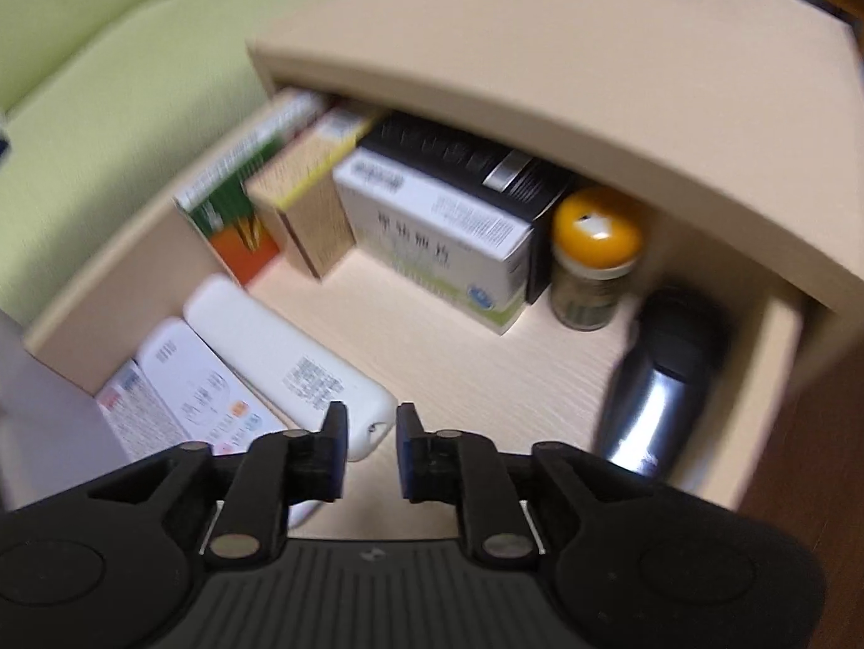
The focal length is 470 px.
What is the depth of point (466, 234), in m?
0.223
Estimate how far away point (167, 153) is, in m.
0.435
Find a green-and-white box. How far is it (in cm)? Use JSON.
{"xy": [444, 238], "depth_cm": 23.5}
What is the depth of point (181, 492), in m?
0.067
